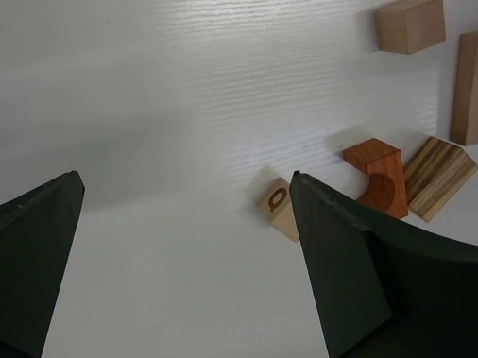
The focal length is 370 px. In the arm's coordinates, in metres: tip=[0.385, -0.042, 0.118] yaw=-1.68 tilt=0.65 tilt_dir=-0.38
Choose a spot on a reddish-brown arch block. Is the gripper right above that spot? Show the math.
Reddish-brown arch block: at (377, 158)
Going straight down, the gripper lands at: (159, 123)
Offset right in the image ≈ 0.155 m
Offset up in the image ≈ -0.029 m
Image right, in the arm's axes = (cos(yaw), sin(yaw)) = (cos(-1.68), sin(-1.68)) = (-0.109, -0.994)
Image up, in the arm's axes = (-sin(yaw), cos(yaw)) = (0.994, -0.109)
Move = offset right × image right + offset up × image up = 0.155 × (-0.109, -0.994) + (-0.029) × (0.994, -0.109) = (-0.046, -0.151) m
New position = tip + move = (0.385, -0.042) + (-0.046, -0.151) = (0.339, -0.193) m
Length of the move = √((-0.046)² + (-0.151)²) = 0.158 m
Lined up (within 0.02 m)? 0.158 ≥ 0.02, so no
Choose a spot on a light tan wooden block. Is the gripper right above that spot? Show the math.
Light tan wooden block: at (410, 25)
Going straight down, the gripper lands at: (159, 123)
Offset right in the image ≈ 0.163 m
Offset up in the image ≈ 0.063 m
Image right, in the arm's axes = (cos(yaw), sin(yaw)) = (cos(-1.68), sin(-1.68)) = (-0.109, -0.994)
Image up, in the arm's axes = (-sin(yaw), cos(yaw)) = (0.994, -0.109)
Move = offset right × image right + offset up × image up = 0.163 × (-0.109, -0.994) + 0.063 × (0.994, -0.109) = (0.045, -0.169) m
New position = tip + move = (0.385, -0.042) + (0.045, -0.169) = (0.430, -0.211) m
Length of the move = √(0.045² + (-0.169)²) = 0.175 m
Lined up (within 0.02 m)? 0.175 ≥ 0.02, so no
